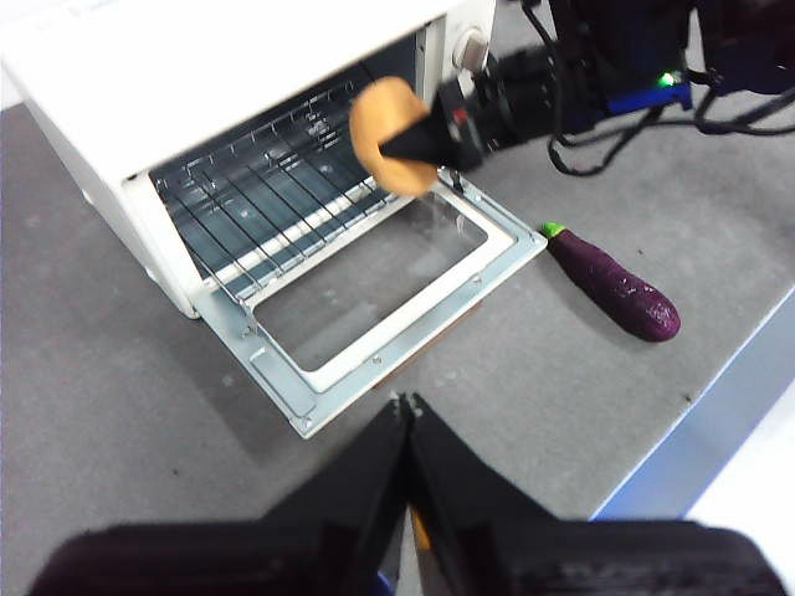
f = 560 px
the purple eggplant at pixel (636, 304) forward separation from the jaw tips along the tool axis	0.371 m
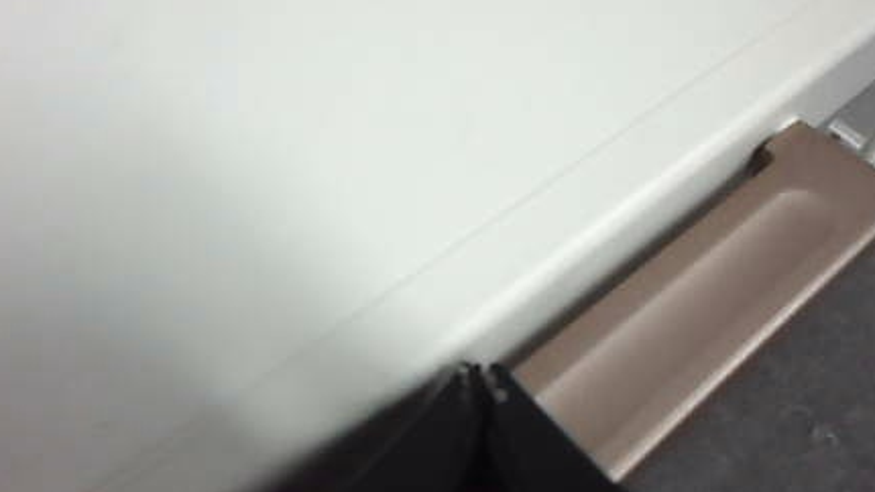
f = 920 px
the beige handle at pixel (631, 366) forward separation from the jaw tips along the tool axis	0.023 m
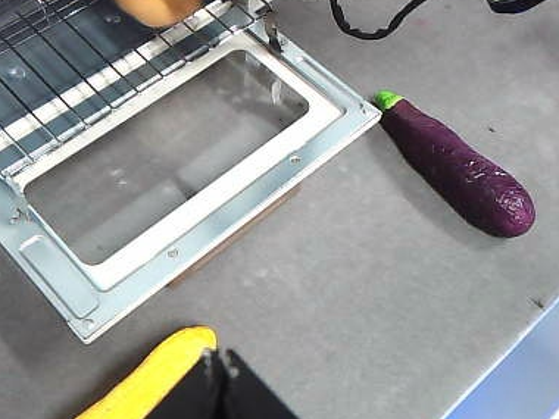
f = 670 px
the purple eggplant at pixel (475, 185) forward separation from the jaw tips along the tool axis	0.385 m
